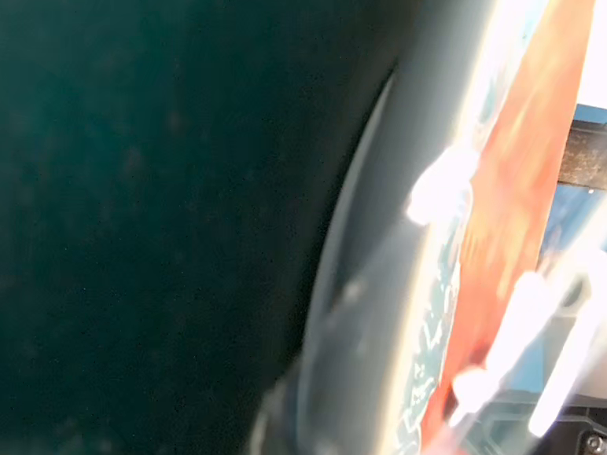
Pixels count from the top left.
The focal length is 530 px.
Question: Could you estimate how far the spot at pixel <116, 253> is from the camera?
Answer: I'd say 2.1 inches.

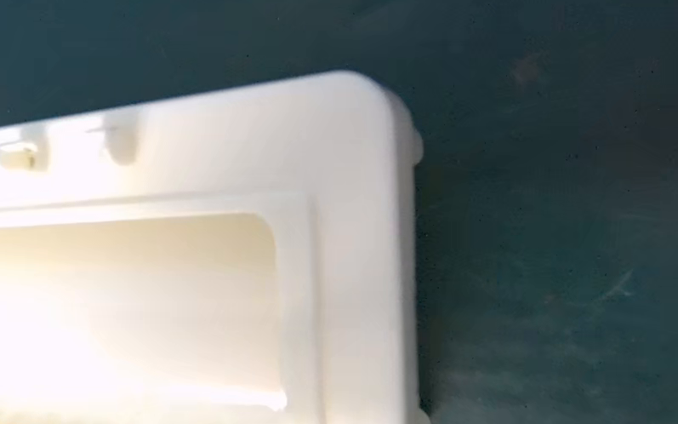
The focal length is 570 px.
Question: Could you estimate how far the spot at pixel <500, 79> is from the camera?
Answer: I'd say 6.6 inches.

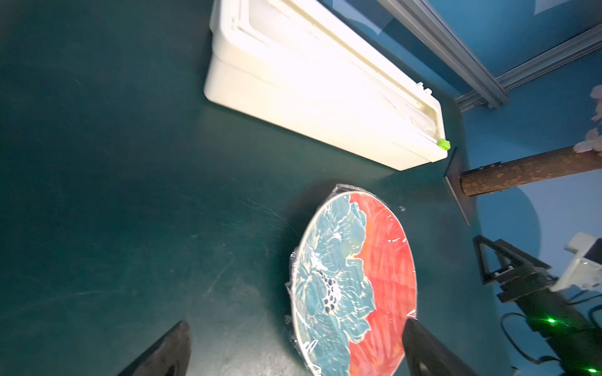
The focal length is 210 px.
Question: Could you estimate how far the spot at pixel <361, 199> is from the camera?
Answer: I'd say 10.5 inches.

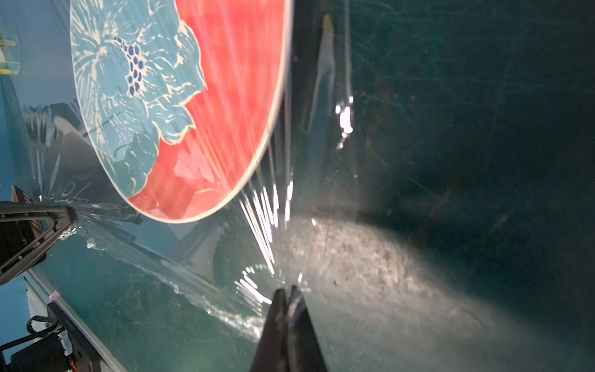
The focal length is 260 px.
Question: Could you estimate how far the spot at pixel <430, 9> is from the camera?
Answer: I'd say 3.7 inches.

